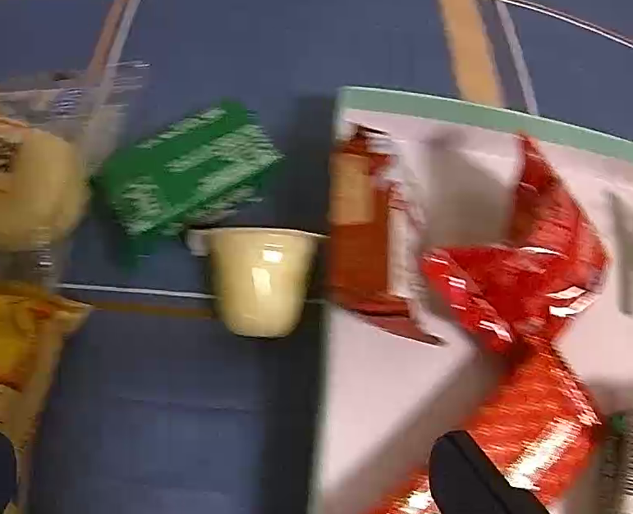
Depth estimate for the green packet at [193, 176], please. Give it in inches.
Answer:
7.6
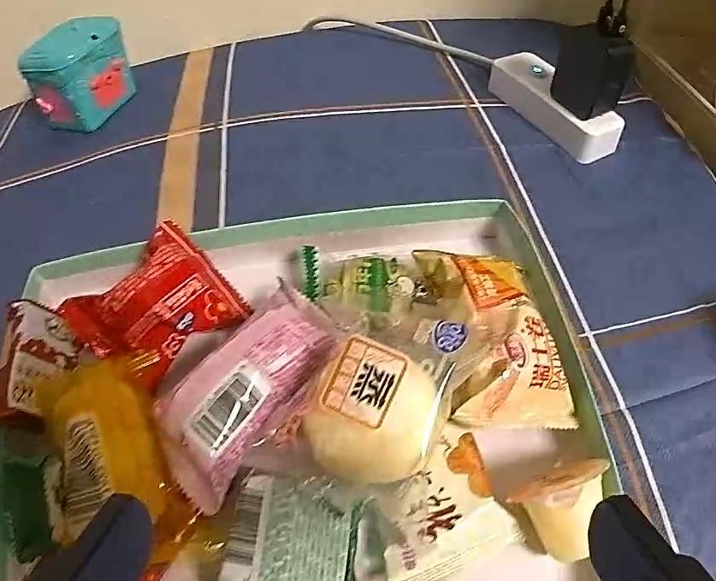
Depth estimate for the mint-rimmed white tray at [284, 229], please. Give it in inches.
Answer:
11.6
